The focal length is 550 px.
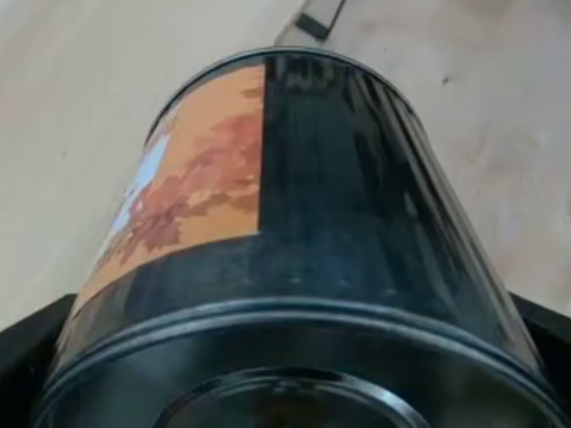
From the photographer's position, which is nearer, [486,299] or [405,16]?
[486,299]

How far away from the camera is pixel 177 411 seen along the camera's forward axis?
7.1cm

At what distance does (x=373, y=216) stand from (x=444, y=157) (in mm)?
360

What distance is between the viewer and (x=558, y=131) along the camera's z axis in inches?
17.36

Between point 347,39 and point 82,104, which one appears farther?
point 347,39

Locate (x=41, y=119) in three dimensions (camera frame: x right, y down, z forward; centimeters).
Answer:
(-10.5, -4.1, 22.5)

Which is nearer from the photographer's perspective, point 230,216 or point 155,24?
point 230,216

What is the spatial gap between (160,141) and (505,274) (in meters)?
0.35

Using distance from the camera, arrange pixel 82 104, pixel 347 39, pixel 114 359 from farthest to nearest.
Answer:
pixel 347 39, pixel 82 104, pixel 114 359

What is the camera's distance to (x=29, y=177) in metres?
0.22

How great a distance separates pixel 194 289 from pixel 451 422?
3.8 centimetres

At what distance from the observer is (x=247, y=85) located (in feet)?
0.36

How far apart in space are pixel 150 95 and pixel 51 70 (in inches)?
1.76

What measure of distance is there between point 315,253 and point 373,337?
0.01 meters

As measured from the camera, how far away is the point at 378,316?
0.205 feet

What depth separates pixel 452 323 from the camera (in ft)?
0.21

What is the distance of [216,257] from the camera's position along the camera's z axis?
69 mm

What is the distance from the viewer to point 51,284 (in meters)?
0.21

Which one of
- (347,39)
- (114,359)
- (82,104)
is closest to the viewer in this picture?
(114,359)

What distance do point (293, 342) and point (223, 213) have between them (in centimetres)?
2.1

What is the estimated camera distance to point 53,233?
216 millimetres

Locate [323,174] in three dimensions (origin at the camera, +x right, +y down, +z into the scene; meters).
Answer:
(0.005, -0.006, 0.084)

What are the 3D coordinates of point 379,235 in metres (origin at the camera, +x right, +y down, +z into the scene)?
(0.012, 0.003, 0.074)
